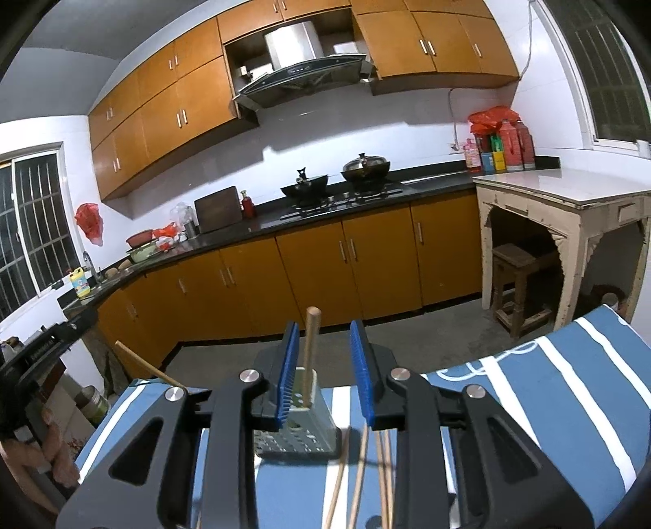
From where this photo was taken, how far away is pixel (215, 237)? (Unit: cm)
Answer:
Its depth is about 164.5 cm.
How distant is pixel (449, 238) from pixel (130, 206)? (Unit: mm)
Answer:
I get 2898 mm.
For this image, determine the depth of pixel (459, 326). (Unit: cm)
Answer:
Maybe 128.6 cm.
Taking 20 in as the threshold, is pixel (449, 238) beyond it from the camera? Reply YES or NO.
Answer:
YES
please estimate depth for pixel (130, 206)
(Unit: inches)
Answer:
I'd estimate 79.4 in.
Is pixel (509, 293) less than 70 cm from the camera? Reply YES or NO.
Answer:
NO
